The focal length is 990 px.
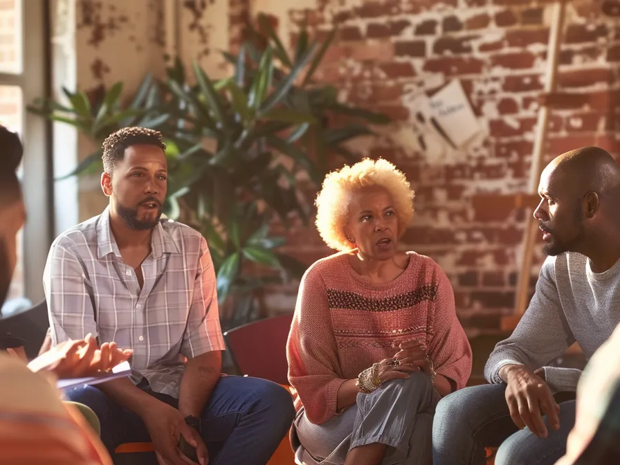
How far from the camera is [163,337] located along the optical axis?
2.88m

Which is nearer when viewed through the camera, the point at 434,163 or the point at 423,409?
the point at 423,409

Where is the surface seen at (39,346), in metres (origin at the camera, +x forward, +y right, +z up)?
(3.06, -0.83, -0.35)

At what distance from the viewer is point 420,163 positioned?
4.26 m

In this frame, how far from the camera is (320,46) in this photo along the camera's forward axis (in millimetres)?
4229

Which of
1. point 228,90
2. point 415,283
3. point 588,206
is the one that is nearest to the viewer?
point 588,206

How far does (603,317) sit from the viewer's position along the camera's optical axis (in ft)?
7.77

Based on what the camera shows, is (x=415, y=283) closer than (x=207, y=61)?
Yes

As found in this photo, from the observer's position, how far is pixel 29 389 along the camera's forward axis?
1.00 meters

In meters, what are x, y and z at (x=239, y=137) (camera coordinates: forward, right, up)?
(4.05, -0.28, 0.39)

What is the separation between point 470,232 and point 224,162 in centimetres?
110

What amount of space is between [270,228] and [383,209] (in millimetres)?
1847

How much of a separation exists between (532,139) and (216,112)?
1.30 m

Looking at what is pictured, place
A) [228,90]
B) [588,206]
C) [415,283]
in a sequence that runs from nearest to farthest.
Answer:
1. [588,206]
2. [415,283]
3. [228,90]

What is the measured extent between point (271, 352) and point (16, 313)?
2.54ft

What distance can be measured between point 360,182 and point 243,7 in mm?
1963

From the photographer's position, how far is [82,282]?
2814 mm

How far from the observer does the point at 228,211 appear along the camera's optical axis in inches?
159

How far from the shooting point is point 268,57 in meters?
3.98

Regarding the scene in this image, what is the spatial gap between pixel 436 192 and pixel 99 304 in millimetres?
1852

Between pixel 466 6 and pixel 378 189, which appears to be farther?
pixel 466 6

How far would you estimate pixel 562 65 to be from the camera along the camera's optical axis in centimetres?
398

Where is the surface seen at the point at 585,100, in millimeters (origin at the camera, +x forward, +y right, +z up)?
(3920, 1104, 528)
